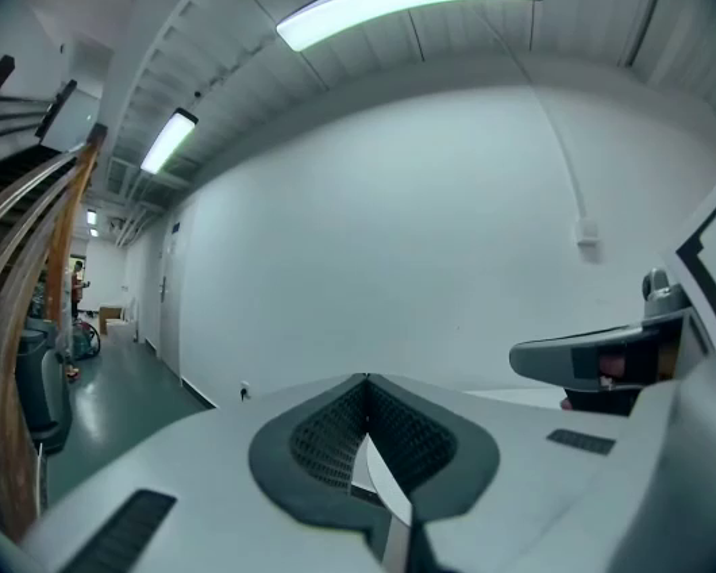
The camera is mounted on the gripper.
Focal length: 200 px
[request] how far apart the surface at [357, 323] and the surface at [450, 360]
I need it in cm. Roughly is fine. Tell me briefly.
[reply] My estimate is 43 cm.
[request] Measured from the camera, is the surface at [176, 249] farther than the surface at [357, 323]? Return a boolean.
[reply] True
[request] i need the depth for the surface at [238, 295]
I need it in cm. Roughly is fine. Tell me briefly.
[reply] Close to 135 cm.
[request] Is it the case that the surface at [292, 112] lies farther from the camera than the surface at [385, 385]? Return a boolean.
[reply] True
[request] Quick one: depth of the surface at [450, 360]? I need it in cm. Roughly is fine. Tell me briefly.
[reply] Around 74 cm.
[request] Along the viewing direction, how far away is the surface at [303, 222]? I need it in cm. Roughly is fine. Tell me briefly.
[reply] 113 cm from the camera.
